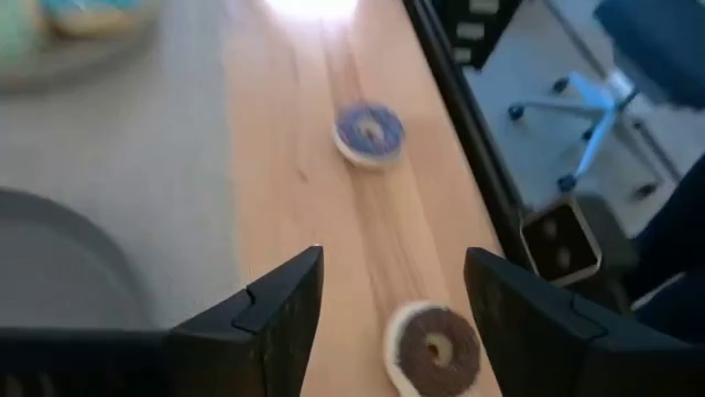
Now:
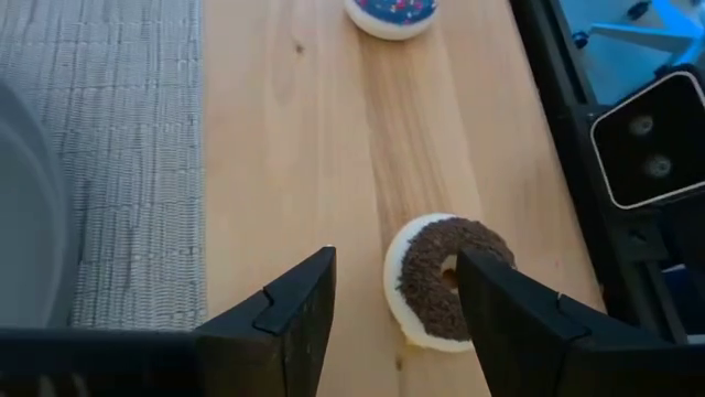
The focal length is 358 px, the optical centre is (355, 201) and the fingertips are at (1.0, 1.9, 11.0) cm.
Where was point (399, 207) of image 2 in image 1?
[389, 297]
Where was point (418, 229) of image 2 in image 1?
[405, 315]
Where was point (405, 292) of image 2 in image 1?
[402, 367]
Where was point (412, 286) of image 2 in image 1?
[407, 362]
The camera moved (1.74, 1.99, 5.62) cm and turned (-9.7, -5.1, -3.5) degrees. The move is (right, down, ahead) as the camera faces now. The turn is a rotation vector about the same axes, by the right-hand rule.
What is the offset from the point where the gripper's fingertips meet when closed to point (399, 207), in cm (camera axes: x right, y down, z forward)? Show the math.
In image 1: (389, 297)
Lens distortion: small
Without the rotation = (389, 297) rotated by (9.7, 5.1, 3.5) degrees = (416, 238)
Parallax in y = 238 - 207 = 31 px
Pixels from centre = 238 - 201 = 37 px
Depth = (focal length * move down - pixels from centre * move ahead) / parallax = (358 * 1.99 - 37 * 5.62) / 31 = (712.42 - 207.94) / 31 = 504.48 / 31 = 16.3 cm
Right of the camera = (x - centre x) * depth / focal length = (399 - 355) * 16.3 / 358 = 2.0 cm
Down from the camera = (y - centre y) * depth / focal length = (207 - 201) * 16.3 / 358 = 0.3 cm
From the fingertips = (right, down, depth) - fingertips = (2.0, 0.3, 16.3) - (1.0, 1.9, 11.0) = (1.0, -1.6, 5.3) cm
Is that point where the fingertips would close? no
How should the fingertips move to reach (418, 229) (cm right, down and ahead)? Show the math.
In image 1: (405, 315)
Lens distortion: small
Without the rotation = (405, 315) rotated by (9.7, 5.1, 3.5) degrees = (430, 256)
Parallax in y = 256 - 229 = 27 px
Pixels from centre = 256 - 201 = 55 px
Depth = (focal length * move down - pixels from centre * move ahead) / parallax = (358 * 1.99 - 55 * 5.62) / 27 = (712.42 - 309.1) / 27 = 403.32 / 27 = 14.9 cm
Right of the camera = (x - centre x) * depth / focal length = (418 - 355) * 14.9 / 358 = 2.6 cm
Down from the camera = (y - centre y) * depth / focal length = (229 - 201) * 14.9 / 358 = 1.2 cm
From the fingertips = (right, down, depth) - fingertips = (2.6, 1.2, 14.9) - (1.0, 1.9, 11.0) = (1.6, -0.7, 3.9) cm
Is that point where the fingertips would close? no
